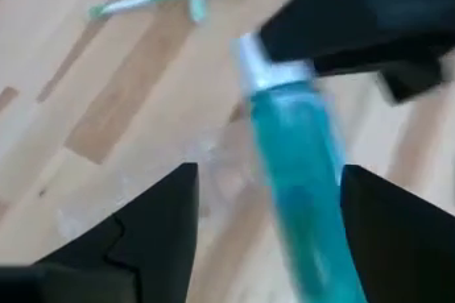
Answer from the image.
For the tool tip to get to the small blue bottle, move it 0.009 metres to the right, 0.002 metres up and 0.016 metres forward.
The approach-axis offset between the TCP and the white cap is 0.030 metres.
